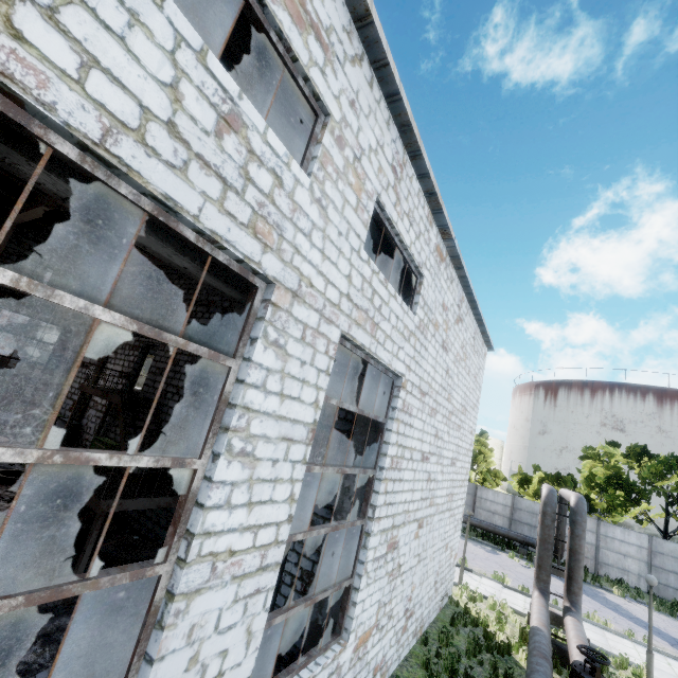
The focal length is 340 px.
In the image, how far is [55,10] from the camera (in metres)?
2.12

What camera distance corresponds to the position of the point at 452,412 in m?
11.9

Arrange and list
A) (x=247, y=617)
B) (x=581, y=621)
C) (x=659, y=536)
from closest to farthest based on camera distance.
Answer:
(x=247, y=617)
(x=581, y=621)
(x=659, y=536)

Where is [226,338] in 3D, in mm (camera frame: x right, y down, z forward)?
(-1660, -8, 4988)

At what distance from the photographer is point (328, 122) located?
179 inches

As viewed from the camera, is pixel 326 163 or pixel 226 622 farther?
pixel 326 163

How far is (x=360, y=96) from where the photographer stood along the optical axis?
5.17 meters

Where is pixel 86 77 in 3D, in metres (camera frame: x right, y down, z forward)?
(-1.70, -1.75, 2.28)

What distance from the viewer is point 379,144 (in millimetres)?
5805

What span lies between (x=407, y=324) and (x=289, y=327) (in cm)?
397

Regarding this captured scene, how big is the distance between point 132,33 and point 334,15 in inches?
125

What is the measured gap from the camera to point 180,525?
332 cm

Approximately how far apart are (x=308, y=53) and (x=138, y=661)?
663 cm

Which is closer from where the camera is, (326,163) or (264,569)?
(264,569)

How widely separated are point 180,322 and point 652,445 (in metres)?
94.5

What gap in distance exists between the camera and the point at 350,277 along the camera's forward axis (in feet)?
17.5

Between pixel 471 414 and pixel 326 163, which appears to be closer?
pixel 326 163

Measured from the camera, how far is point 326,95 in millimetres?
4473

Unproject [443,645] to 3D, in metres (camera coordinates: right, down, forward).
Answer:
(3.00, 8.81, 9.74)

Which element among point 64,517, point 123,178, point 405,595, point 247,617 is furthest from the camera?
point 64,517

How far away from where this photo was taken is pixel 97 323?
57.0 ft

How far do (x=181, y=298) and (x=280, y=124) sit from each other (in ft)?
33.6

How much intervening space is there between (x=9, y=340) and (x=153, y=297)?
25.1 metres
